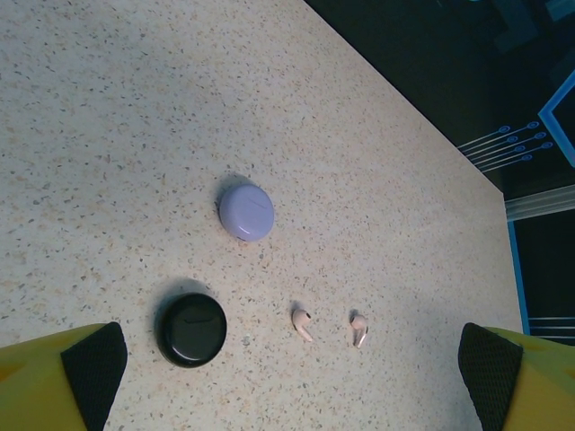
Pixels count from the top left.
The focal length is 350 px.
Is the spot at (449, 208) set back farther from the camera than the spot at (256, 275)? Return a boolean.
True
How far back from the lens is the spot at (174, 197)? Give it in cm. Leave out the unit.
26.6
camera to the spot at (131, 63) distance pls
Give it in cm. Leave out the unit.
26.9
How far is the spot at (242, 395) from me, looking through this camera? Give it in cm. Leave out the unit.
26.3
